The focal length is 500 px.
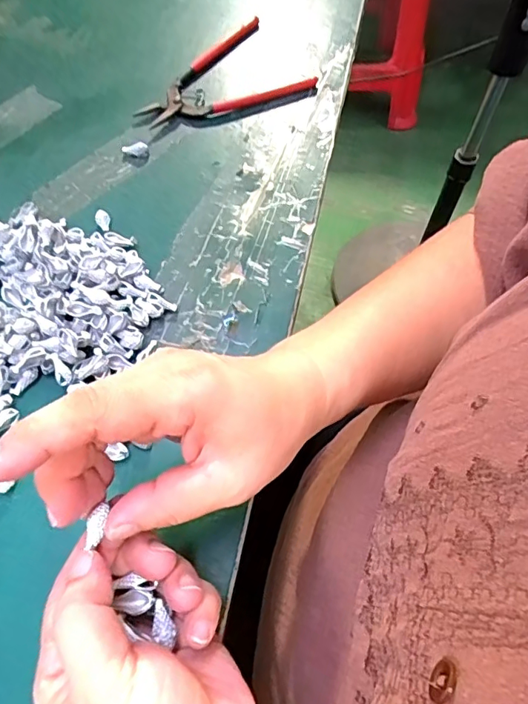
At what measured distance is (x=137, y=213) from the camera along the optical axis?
14.70 inches

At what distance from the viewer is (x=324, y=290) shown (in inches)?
47.59

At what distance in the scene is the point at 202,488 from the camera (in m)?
0.202

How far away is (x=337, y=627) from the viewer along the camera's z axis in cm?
25.1

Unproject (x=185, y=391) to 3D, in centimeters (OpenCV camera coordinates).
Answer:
(-2.9, 1.4, 18.4)

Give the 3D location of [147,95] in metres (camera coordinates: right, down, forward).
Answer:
(-0.099, -0.219, 0.429)

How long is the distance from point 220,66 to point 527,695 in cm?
48.8

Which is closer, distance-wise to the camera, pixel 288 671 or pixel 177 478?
pixel 177 478

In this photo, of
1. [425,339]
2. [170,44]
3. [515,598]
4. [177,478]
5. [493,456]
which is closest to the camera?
[515,598]

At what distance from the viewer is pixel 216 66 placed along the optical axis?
453mm

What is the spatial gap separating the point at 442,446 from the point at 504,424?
0.028m

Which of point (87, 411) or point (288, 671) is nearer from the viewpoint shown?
point (87, 411)

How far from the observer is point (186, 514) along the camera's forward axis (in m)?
0.205

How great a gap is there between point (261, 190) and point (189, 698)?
320 millimetres

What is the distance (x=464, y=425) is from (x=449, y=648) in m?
0.075

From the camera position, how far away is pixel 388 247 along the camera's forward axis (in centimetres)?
124.9

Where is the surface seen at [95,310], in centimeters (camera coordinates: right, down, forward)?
(-10.6, -2.6, 31.7)

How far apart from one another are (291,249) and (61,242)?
160mm

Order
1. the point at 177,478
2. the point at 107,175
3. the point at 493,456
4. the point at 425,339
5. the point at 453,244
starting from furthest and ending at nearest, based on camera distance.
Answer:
the point at 107,175 > the point at 453,244 > the point at 425,339 > the point at 177,478 > the point at 493,456

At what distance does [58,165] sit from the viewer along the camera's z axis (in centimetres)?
40.0

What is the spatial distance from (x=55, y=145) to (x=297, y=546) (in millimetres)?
362

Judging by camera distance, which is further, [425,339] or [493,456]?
[425,339]

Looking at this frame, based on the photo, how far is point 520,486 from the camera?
0.162 meters
